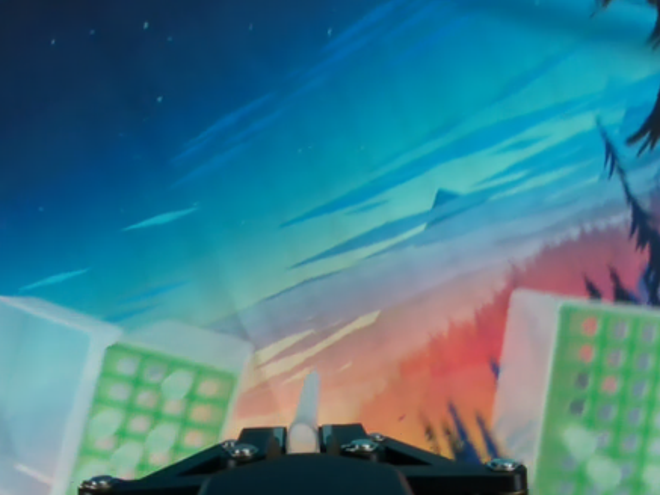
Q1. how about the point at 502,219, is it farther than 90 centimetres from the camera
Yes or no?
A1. No.

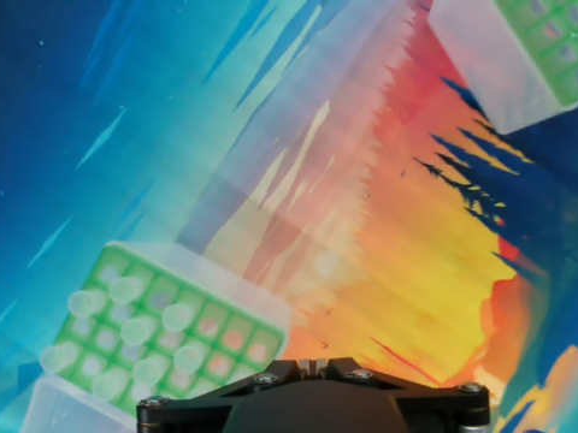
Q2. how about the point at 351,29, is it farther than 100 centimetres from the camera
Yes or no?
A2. No.

